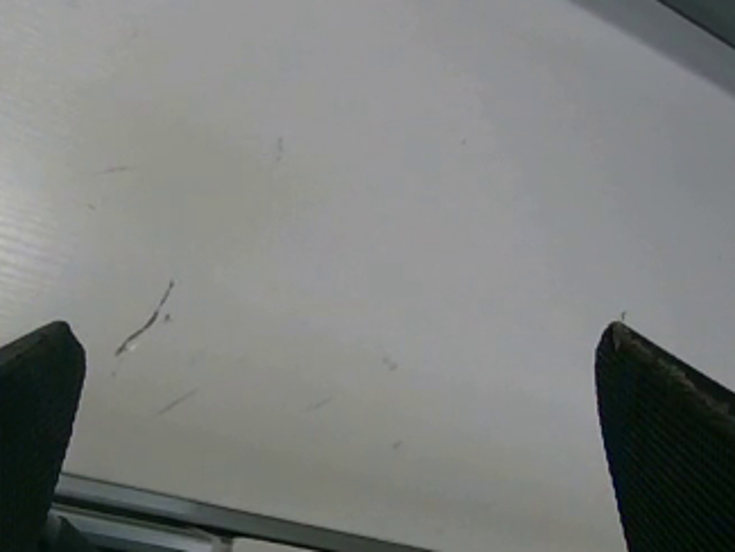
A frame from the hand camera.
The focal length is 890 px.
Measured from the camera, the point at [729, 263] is 569 mm away.
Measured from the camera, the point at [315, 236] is 430 mm away.
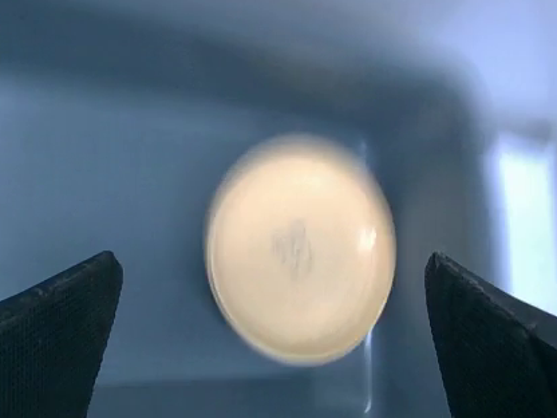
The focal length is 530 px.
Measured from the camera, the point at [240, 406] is 476 mm away.
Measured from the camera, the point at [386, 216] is 548 mm away.
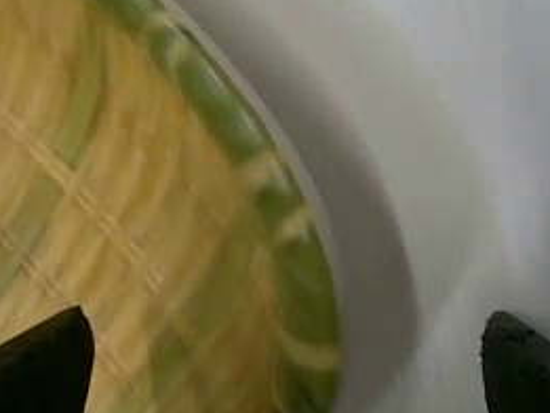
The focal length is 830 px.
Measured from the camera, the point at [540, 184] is 132 mm away.
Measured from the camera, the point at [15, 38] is 159 mm away.
